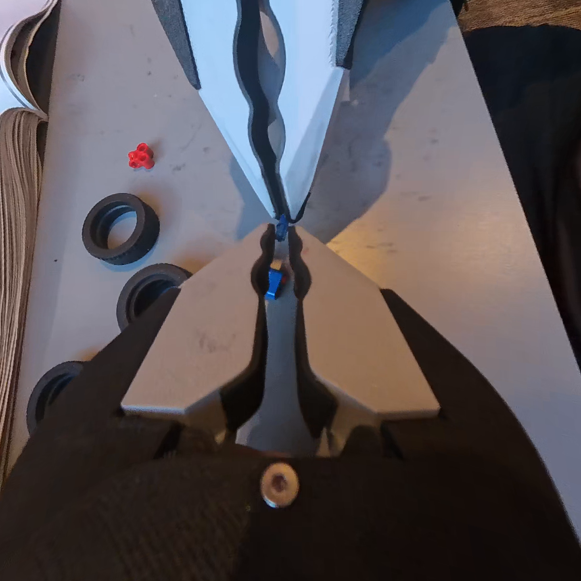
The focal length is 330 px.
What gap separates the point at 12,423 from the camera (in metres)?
0.185

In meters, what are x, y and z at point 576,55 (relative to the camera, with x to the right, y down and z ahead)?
(0.236, -0.196, 0.255)

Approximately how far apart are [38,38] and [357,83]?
28.8 cm

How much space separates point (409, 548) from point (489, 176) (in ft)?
0.567

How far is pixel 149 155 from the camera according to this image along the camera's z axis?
20.4 cm

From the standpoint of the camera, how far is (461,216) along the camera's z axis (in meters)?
0.163

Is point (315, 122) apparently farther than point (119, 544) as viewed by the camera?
Yes

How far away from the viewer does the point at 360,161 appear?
180mm

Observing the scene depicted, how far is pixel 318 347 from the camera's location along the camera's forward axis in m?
0.079

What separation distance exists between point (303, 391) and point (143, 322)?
0.044m

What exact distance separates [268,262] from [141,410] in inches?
2.63

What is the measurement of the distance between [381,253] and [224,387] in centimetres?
12.1

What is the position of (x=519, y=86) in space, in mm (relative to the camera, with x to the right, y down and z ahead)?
(191, -171, 259)

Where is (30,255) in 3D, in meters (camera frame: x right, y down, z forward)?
(-0.170, -0.024, 0.207)

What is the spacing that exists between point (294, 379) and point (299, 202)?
0.084m

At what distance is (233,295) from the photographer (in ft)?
0.305

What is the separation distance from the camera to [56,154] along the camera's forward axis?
225mm

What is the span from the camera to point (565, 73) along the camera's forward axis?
253mm

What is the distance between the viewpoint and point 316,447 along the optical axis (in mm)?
155
